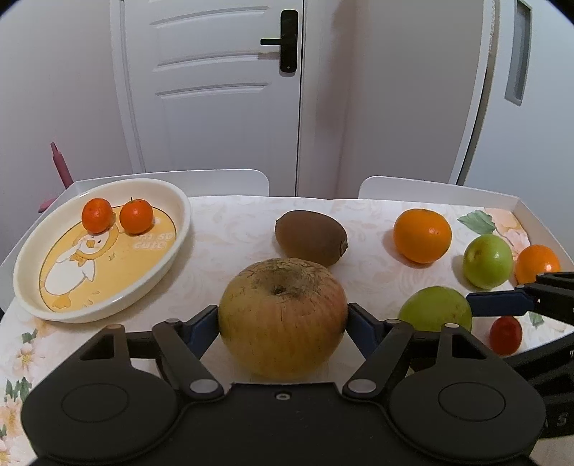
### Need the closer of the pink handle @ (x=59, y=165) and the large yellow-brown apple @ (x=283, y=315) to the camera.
The large yellow-brown apple, I think.

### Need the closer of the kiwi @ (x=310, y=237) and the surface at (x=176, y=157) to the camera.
The kiwi @ (x=310, y=237), I think.

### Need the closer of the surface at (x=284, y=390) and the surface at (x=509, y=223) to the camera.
The surface at (x=284, y=390), I think.

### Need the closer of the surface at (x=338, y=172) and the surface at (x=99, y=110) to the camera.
The surface at (x=99, y=110), I think.

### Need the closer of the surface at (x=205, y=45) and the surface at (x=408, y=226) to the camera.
The surface at (x=408, y=226), I think.

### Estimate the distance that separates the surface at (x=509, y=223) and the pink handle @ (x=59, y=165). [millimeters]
It comes to 756 mm.

